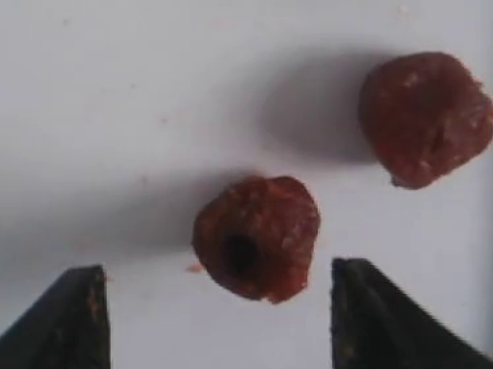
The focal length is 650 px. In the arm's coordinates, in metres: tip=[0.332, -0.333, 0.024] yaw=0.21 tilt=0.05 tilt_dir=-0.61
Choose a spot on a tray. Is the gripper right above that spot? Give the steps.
Tray: at (48, 48)
Where the gripper would land: (213, 263)
Gap right in the image ≈ -0.034 m
Gap up in the image ≈ 0.040 m
Image right, in the arm's axes = (cos(yaw), sin(yaw)) = (cos(0.21), sin(0.21)) = (0.978, 0.208)
Image up, in the arm's axes = (-sin(yaw), cos(yaw)) = (-0.208, 0.978)
Move = gap right × image right + gap up × image up = -0.034 × (0.978, 0.208) + 0.040 × (-0.208, 0.978) = (-0.042, 0.032) m
New position = tip + move = (0.332, -0.333) + (-0.042, 0.032) = (0.290, -0.301) m
Distance to move = √((-0.042)² + 0.032²) = 0.053 m
Lined up (within 0.02 m)? 0.053 ≥ 0.02, so no
